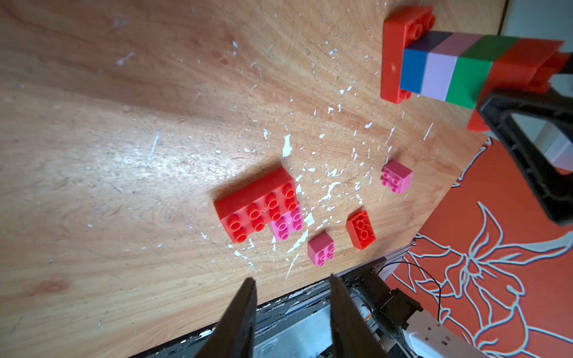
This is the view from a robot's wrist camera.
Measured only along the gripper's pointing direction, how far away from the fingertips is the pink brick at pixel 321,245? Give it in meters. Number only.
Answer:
0.134
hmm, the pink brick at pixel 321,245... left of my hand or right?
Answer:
right
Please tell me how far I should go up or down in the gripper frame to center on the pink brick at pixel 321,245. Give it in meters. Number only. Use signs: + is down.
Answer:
0.111
